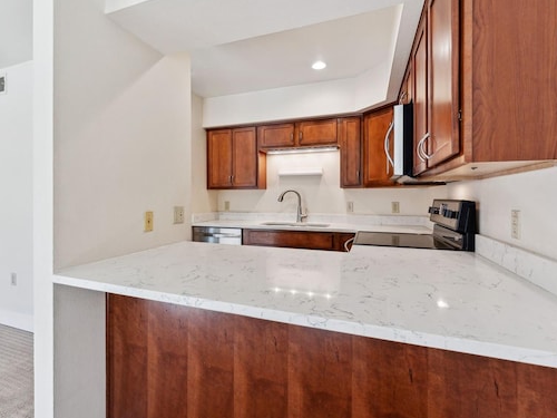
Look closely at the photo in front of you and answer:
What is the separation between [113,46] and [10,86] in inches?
83.4

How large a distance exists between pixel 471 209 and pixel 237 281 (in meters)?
1.50

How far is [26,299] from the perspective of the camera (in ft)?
8.77

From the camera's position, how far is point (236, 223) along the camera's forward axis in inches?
148

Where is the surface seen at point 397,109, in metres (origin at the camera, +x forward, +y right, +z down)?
(1.91, 0.69, -0.59)

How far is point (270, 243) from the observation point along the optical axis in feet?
10.7

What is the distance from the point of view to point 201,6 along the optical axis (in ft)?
4.32

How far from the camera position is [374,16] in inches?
85.4

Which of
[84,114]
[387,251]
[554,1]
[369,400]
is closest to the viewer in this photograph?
[554,1]

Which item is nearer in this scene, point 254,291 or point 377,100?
point 254,291

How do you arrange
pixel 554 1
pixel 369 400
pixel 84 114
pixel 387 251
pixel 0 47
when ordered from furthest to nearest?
pixel 0 47 > pixel 387 251 > pixel 84 114 > pixel 369 400 > pixel 554 1

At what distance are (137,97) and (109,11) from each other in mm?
387

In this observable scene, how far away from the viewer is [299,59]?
9.32 feet

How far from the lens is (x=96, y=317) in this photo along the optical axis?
4.45ft

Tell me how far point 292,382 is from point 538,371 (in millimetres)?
684

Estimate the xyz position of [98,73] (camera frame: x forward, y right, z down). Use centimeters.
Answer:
(131, -81, -61)

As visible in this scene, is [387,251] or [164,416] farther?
[387,251]

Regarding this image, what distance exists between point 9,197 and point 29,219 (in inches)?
12.5

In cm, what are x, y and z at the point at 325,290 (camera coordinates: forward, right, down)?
(100, 14, 25)

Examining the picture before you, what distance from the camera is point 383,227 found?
3.34m

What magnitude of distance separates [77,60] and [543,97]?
62.2 inches

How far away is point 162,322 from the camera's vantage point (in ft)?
4.26

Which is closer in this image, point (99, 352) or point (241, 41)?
point (99, 352)
